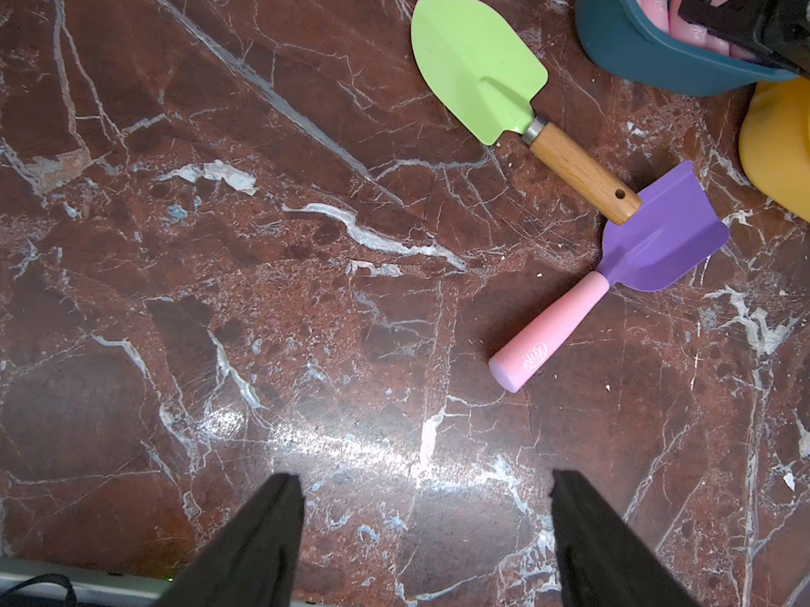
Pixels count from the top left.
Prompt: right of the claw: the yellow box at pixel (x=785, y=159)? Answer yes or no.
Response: yes

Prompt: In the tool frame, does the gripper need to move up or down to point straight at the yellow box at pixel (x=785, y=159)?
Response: up

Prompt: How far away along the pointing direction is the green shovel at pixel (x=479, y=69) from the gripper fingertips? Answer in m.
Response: about 0.238 m

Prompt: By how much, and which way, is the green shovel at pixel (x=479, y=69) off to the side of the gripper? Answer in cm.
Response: right: 3.8 cm

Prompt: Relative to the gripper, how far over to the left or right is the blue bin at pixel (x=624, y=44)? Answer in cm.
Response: right: 12.7 cm

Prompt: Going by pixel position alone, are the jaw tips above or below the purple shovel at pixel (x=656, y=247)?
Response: below

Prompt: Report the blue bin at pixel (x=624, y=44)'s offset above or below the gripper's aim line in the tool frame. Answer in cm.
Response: up: 9.4 cm

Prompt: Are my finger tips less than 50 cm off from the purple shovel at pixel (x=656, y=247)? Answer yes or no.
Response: yes

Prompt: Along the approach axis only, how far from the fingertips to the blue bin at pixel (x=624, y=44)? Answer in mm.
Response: about 221 mm

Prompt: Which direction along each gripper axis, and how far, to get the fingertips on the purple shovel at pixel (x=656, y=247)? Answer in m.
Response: right: 0.174 m, down: 0.032 m, forward: 0.208 m

